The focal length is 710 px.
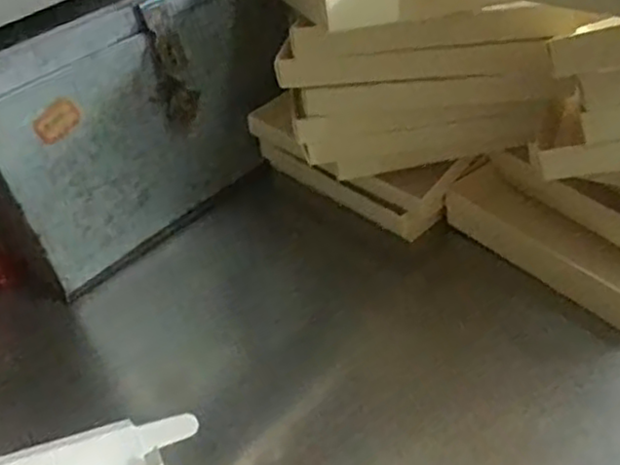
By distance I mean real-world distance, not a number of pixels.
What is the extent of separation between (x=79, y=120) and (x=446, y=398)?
393 millimetres

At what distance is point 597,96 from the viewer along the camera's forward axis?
0.481 meters

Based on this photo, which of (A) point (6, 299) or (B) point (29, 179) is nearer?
(B) point (29, 179)

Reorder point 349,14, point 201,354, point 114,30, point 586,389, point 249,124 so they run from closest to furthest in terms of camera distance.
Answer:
point 349,14 < point 586,389 < point 114,30 < point 249,124 < point 201,354

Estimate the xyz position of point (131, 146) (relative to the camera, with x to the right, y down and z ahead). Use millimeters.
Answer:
(-168, -83, 691)

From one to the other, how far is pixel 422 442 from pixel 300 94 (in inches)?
11.58

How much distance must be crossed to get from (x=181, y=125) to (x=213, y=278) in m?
0.204

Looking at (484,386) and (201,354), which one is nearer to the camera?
(484,386)

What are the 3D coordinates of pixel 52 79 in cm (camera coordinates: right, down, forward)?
(-21.4, -13.0, 61.0)

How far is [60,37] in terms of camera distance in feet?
1.976

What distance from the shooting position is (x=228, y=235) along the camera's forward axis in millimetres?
843

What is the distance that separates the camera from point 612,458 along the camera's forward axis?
0.498 m

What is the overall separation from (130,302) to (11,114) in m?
0.294

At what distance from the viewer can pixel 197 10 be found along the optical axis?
67.4 cm

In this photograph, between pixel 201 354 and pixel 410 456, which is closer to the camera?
pixel 410 456

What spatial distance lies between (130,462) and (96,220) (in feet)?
0.777

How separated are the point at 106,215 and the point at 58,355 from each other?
19.8 cm

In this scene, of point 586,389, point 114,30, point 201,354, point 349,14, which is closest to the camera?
point 349,14

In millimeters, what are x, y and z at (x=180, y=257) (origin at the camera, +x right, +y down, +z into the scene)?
(-146, 27, 840)

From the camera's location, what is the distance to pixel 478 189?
0.635 m

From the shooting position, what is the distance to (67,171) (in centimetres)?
65.6

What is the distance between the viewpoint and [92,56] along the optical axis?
0.628 metres

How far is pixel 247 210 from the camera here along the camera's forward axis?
2.799 ft
